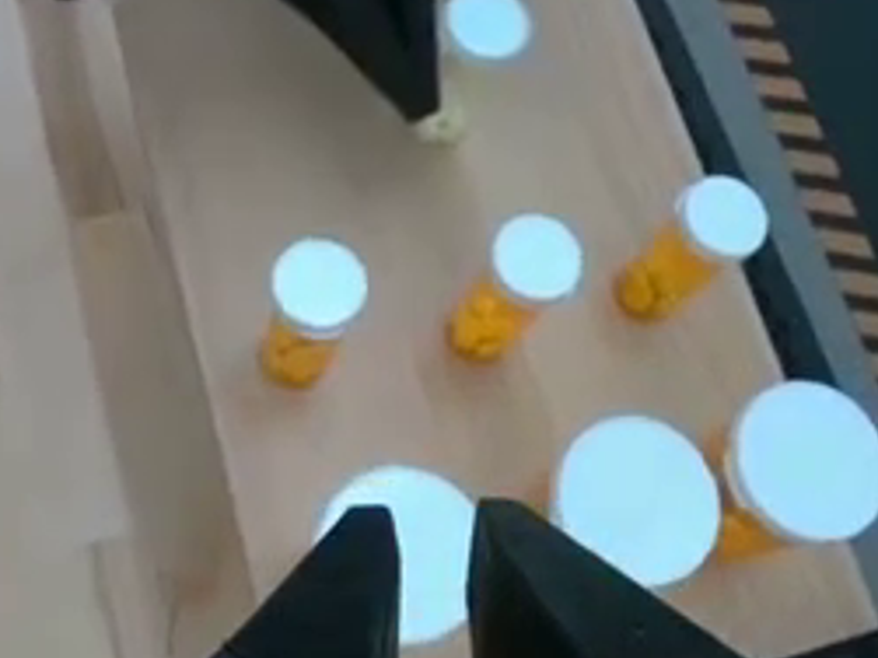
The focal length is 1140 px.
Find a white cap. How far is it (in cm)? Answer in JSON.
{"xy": [806, 463], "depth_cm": 31.0}
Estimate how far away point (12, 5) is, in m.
0.564
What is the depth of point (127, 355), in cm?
51.4
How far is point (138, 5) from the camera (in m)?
0.404
